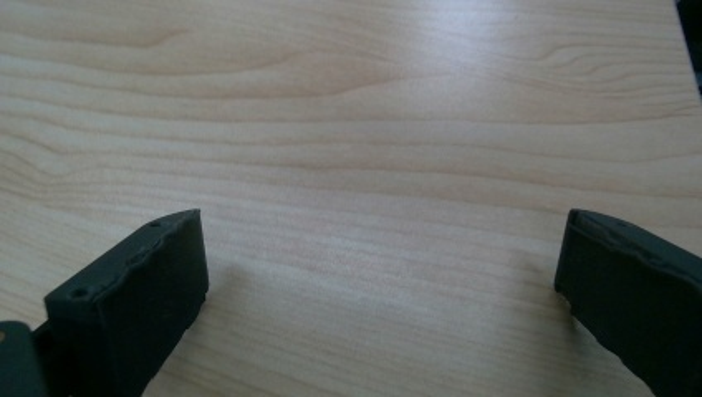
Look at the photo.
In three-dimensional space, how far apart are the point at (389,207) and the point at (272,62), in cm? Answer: 7.5 centimeters
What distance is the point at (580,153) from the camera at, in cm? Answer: 12.3 centimeters
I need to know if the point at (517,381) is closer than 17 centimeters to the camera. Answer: yes
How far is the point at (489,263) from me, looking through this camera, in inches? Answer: 4.2 inches
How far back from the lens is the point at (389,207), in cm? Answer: 11.4 centimeters
